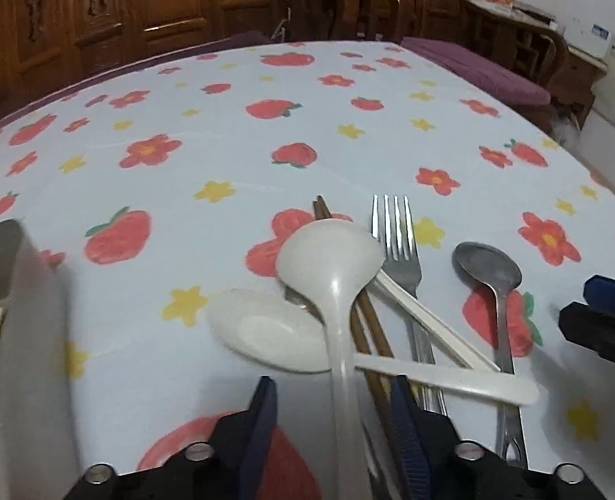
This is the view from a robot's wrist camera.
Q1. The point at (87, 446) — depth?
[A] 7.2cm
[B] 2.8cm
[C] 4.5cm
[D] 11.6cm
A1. [D]

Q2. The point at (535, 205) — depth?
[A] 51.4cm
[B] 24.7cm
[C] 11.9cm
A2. [B]

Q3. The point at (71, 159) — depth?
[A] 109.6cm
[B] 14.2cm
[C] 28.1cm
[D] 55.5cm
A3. [C]

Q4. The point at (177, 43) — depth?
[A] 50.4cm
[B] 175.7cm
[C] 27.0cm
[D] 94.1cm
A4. [D]

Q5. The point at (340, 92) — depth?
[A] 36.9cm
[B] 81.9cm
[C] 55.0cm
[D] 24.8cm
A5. [A]

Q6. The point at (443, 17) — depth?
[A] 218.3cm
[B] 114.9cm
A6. [B]

